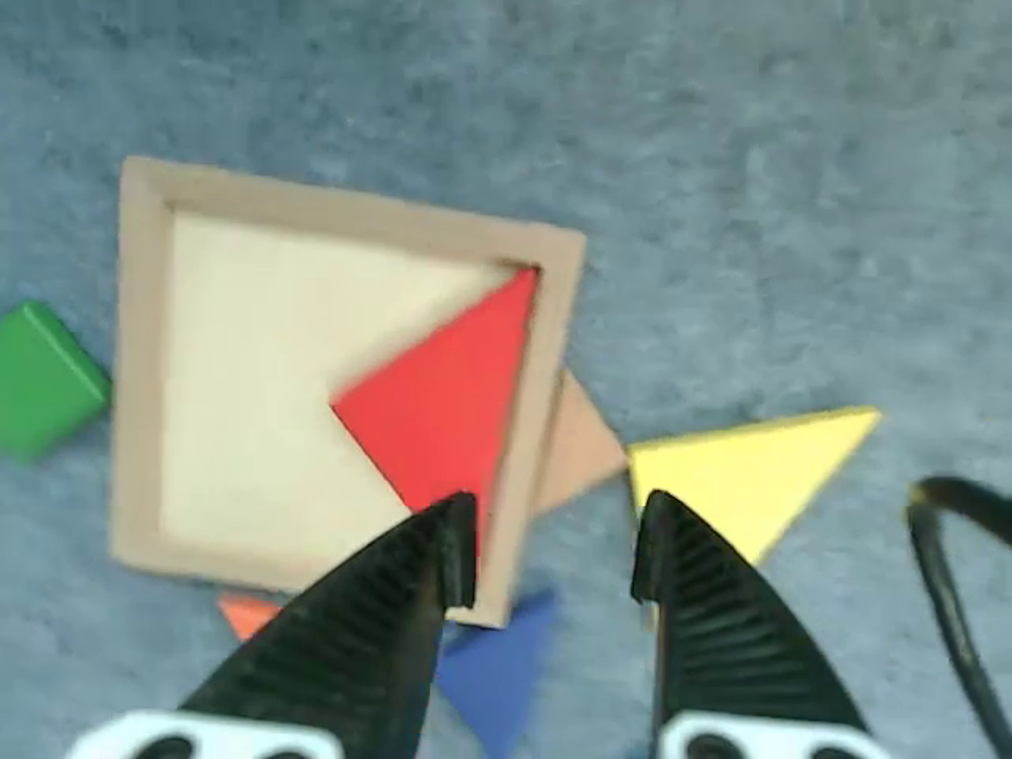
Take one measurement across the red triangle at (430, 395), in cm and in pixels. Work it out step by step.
Real size: about 4.3 cm
Edge pixels: (360, 380), (511, 413)
Apparent size = sqrt((511 - 360)^2 + (413 - 380)^2) = 155 px
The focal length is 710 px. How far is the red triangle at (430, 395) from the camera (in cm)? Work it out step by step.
Depth = focal length * real size / apparent size = 710 * 4.3 / 155 = 19.7 cm
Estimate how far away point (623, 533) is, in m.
0.216
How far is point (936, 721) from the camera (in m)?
0.230
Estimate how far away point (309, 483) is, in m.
0.212
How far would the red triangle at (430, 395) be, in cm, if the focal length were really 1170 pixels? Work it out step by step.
Depth = focal length * real size / apparent size = 1170 * 4.3 / 155 = 32.5 cm
